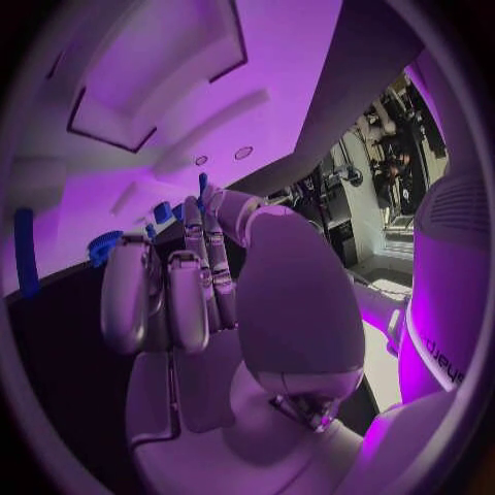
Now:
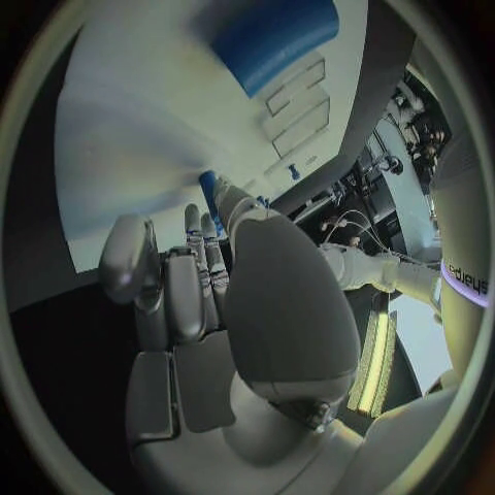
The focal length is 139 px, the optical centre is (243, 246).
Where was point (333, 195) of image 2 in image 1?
[290, 195]
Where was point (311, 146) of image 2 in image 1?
[240, 130]
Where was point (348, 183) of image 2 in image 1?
[304, 186]
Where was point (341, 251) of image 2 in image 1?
hidden
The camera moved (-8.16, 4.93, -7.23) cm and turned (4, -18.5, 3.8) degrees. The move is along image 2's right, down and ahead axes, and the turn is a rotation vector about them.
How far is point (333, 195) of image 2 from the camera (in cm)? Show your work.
Match in image 1: (290, 195)
Lens distortion: too large to triangulate
Depth by eye ~ 126.8 cm
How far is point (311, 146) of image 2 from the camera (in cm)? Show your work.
Match in image 1: (240, 130)
Lens distortion: too large to triangulate
Depth by eye ~ 18.7 cm
